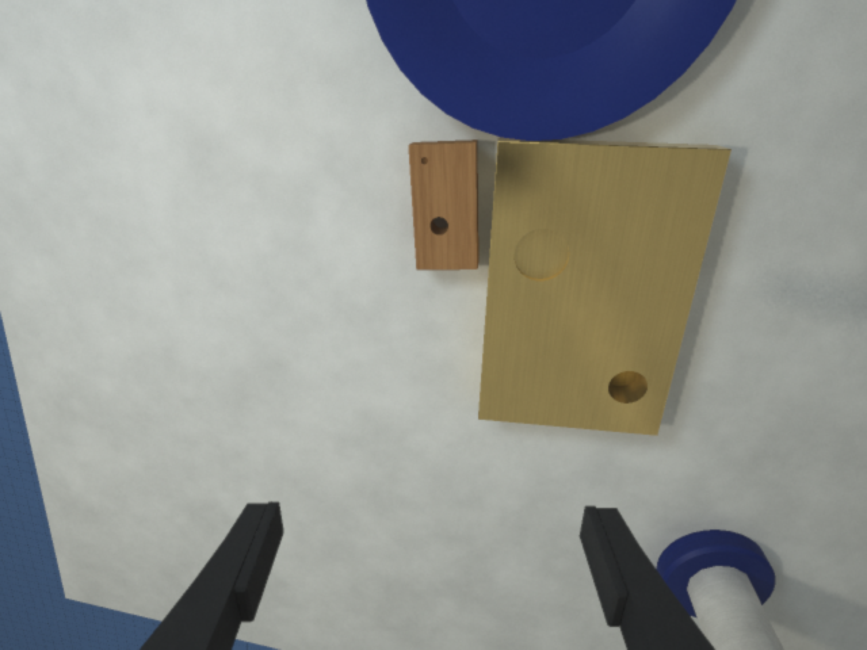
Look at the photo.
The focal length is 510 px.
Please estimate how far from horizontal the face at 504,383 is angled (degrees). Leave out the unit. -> 0
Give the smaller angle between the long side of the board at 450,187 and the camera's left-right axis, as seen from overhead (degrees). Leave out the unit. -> 87
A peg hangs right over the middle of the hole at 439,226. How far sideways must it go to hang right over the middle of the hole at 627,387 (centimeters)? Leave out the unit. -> 17
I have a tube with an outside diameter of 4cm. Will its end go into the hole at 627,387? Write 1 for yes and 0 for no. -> 0
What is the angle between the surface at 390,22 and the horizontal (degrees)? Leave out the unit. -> 22
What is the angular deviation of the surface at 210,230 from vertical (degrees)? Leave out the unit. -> 90
